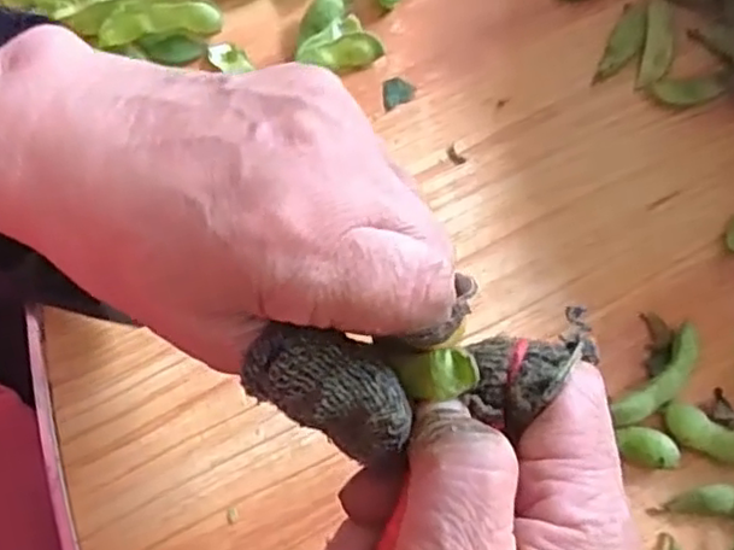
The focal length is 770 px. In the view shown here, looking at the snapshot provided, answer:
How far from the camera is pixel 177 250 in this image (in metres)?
0.181

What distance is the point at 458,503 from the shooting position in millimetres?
168

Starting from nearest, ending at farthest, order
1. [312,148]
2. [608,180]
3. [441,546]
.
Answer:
[441,546] < [312,148] < [608,180]

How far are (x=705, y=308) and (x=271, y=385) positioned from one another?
0.185 m

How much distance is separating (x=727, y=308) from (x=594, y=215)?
0.201 feet

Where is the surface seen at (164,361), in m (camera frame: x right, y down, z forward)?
(-0.077, 0.033, 0.284)

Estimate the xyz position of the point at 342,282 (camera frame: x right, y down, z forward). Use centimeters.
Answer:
(-0.6, 0.3, 18.0)

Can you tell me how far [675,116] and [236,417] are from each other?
0.212 meters

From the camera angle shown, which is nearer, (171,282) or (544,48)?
(171,282)

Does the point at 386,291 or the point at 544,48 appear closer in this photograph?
the point at 386,291

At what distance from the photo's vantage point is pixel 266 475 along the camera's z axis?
10.68 inches

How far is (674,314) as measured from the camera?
0.980 ft

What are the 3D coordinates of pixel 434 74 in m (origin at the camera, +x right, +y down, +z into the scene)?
(0.027, -0.080, 0.328)

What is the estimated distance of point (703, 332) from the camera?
297 millimetres

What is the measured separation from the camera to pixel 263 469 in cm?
27.2

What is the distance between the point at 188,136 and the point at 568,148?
17.8 cm

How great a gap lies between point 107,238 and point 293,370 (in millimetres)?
56

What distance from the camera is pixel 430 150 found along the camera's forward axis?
0.318 m

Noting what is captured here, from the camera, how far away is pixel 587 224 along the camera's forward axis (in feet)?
1.012

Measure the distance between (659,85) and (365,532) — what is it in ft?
0.731

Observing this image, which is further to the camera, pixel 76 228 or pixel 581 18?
pixel 581 18

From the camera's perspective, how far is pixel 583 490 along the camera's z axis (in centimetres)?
17.8

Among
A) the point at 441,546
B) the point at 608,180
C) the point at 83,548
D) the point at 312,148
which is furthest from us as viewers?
the point at 608,180
